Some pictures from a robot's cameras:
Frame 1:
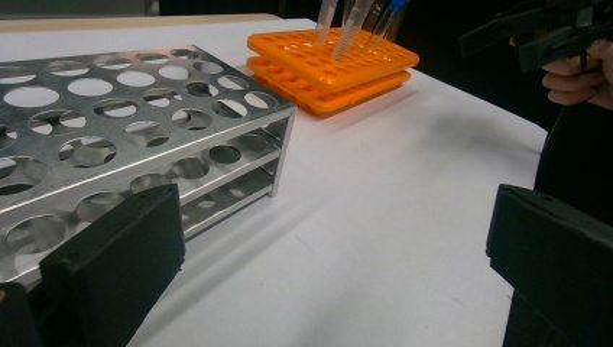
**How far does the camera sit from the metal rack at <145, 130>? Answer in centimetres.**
Estimated at 14.1 centimeters.

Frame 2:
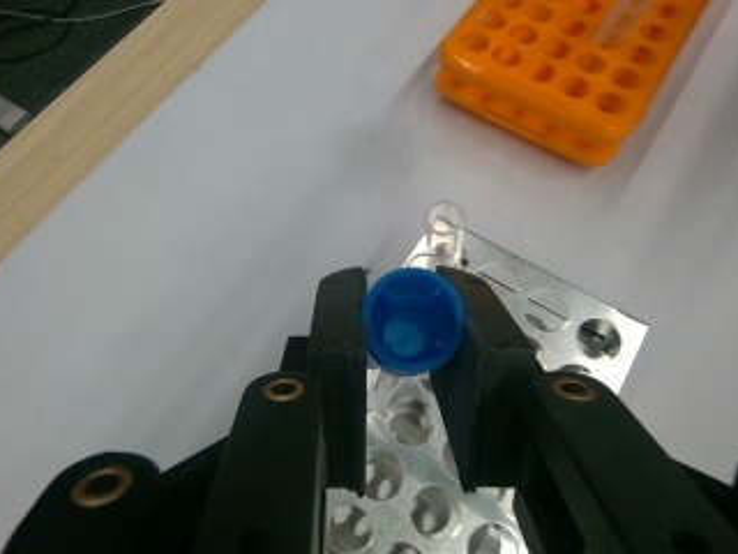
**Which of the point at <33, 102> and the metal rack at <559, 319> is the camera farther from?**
That's the point at <33, 102>.

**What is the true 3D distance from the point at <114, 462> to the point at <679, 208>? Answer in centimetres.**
34.8 centimeters

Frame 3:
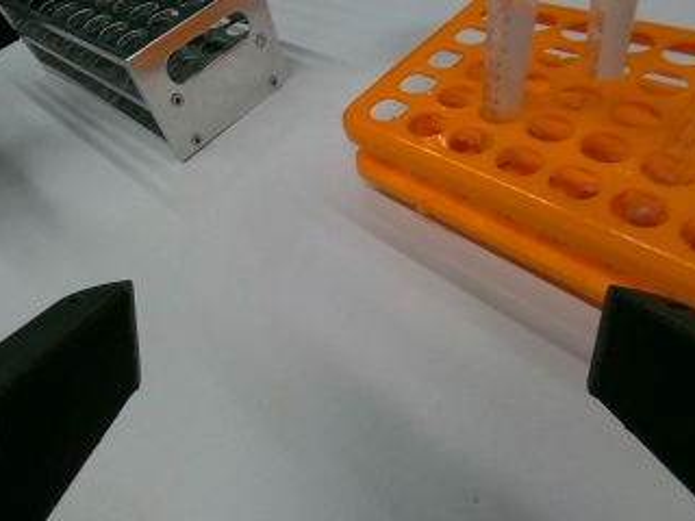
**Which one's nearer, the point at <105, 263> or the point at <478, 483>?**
The nearer one is the point at <478, 483>.

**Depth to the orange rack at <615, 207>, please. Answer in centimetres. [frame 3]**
That's 17.3 centimeters.

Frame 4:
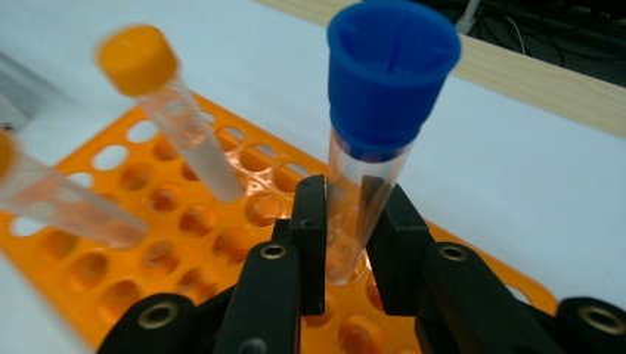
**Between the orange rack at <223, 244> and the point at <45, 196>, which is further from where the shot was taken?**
That's the orange rack at <223, 244>.

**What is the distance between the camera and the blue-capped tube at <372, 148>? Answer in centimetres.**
The blue-capped tube at <372, 148> sits about 4.9 centimeters away.

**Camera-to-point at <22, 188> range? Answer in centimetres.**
It's about 8.8 centimeters away.

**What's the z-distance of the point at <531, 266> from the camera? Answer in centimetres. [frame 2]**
About 22.2 centimeters.

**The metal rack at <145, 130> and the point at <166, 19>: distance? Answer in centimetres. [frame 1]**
roughly 47.7 centimeters

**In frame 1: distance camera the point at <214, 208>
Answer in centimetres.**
Roughly 19.0 centimeters.

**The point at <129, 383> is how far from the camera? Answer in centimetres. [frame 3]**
About 8.4 centimeters from the camera.

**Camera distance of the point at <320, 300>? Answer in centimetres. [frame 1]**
The depth is 17.6 centimeters.

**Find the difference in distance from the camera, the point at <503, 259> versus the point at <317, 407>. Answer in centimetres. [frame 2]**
About 15.6 centimeters.

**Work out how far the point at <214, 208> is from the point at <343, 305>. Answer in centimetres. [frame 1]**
Somewhere around 9.4 centimeters.

